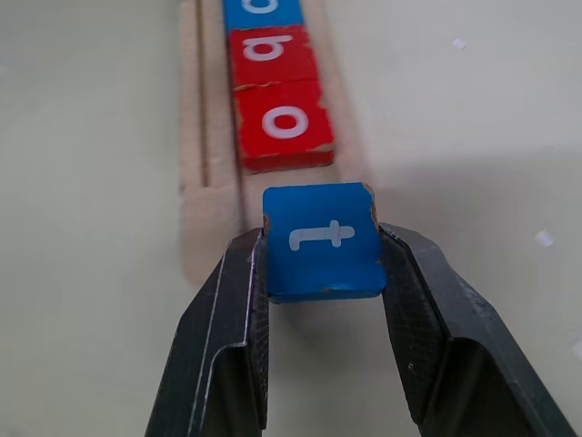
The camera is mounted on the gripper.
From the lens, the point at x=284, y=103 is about 123 mm away.
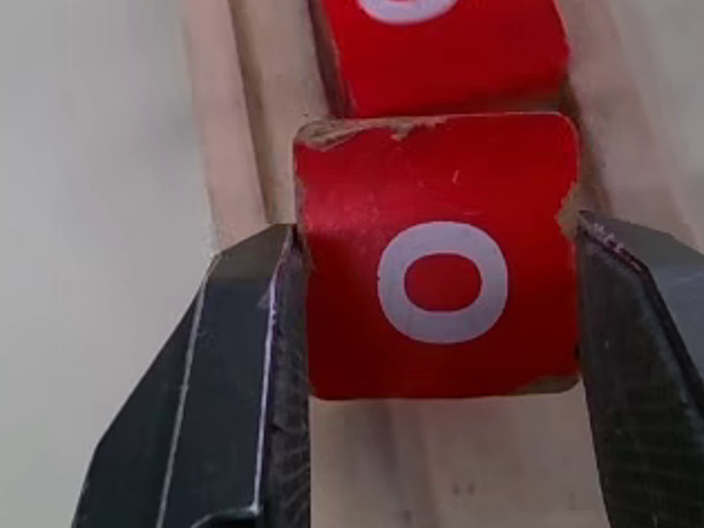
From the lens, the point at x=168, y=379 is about 69 mm away.
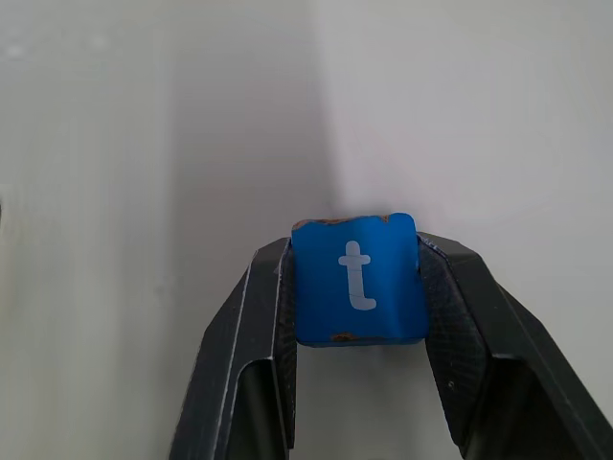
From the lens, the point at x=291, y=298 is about 85 mm away.
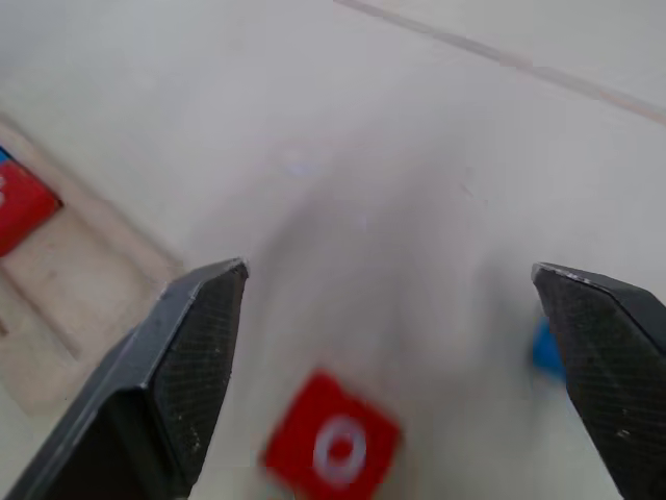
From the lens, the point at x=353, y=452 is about 98 mm away.
